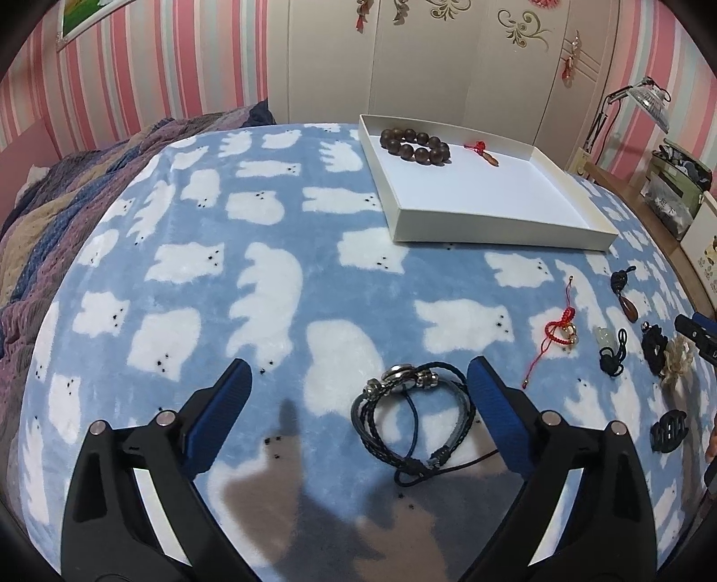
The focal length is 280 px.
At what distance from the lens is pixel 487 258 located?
0.228 meters

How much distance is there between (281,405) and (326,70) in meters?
1.085

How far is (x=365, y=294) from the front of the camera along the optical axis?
191 mm

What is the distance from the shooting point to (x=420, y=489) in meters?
0.115

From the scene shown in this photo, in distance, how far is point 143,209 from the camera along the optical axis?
0.231 m

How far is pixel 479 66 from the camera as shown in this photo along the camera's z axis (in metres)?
0.760

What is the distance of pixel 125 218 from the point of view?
0.221 metres

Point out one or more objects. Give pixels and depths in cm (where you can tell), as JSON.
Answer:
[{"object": "brown bead bracelet", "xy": [415, 143]}, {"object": "black braided bracelet", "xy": [415, 417]}, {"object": "white tray", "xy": [493, 220], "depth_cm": 21.1}, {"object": "red-knot pendant", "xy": [482, 152], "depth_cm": 36.9}, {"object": "striped blanket", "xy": [67, 215]}, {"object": "black hair clip", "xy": [668, 430]}]

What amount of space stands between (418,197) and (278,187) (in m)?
0.144

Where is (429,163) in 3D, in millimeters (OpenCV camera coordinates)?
(92, -158, 325)

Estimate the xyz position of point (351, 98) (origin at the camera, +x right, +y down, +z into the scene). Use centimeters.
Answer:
(-2.6, -72.5, 89.2)

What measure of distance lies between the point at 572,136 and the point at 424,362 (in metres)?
1.534

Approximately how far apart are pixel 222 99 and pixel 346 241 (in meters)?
1.710

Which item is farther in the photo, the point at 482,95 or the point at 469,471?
the point at 482,95

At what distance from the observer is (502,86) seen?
811 millimetres

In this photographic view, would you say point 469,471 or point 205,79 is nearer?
point 469,471

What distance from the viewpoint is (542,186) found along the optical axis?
0.348 meters
